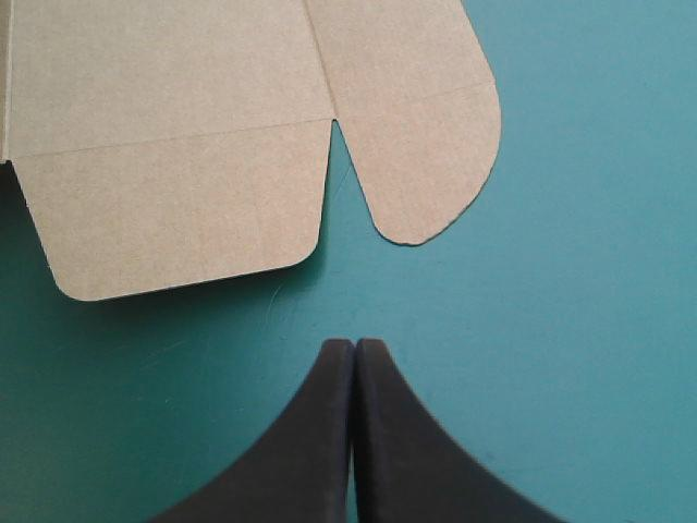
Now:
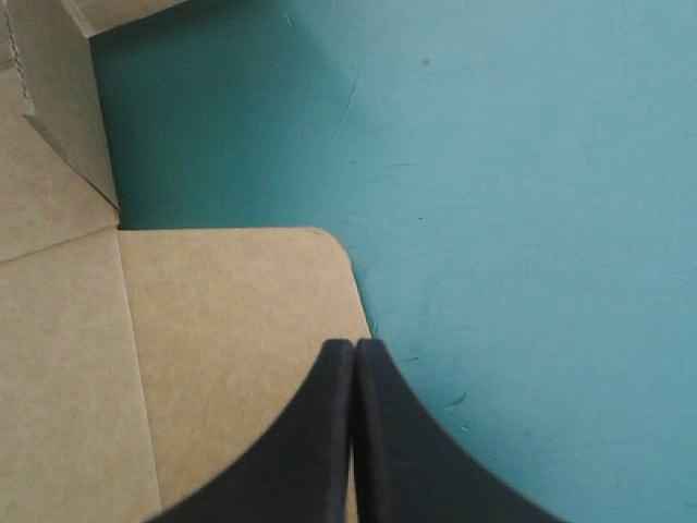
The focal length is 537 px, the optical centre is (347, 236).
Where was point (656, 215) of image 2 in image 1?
[595, 273]
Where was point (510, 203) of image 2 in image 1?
[476, 260]
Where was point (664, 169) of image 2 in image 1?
[602, 237]
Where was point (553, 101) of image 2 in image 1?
[511, 180]
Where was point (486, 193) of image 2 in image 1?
[457, 251]
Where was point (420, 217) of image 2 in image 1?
[402, 270]
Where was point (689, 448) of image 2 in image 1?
[629, 470]
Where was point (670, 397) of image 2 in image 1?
[611, 425]
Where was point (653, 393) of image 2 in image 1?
[597, 422]
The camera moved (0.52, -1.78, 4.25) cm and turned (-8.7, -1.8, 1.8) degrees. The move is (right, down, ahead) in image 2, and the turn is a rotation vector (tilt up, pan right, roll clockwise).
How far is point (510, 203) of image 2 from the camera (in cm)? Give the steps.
In image 1: (476, 260)
Lens distortion: small
Without the rotation = (476, 260) rotated by (8.7, 1.8, -1.8) degrees = (494, 174)
Shift in y = 174 − 203 = -29 px
Pixels from centre = 174 − 236 = -62 px
Depth = (focal length × move down − pixels from centre × move ahead) ÷ shift = (537 × (-1.78) − (-62) × 4.25) ÷ (-29) = (-955.86 − (-263.5)) ÷ (-29) = -692.36 ÷ (-29) = 23.9 cm
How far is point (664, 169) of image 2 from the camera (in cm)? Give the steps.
In image 1: (602, 237)
Lens distortion: small
Without the rotation = (602, 237) rotated by (8.7, 1.8, -1.8) degrees = (625, 146)
Shift in x = 625 − 664 = -39 px
Pixels from centre = 625 − 347 = 278 px
Depth = (focal length × move right − pixels from centre × move ahead) ÷ shift = (537 × 0.52 − 278 × 4.25) ÷ (-39) = (279.24 − 1181.5) ÷ (-39) = -902.26 ÷ (-39) = 23.1 cm
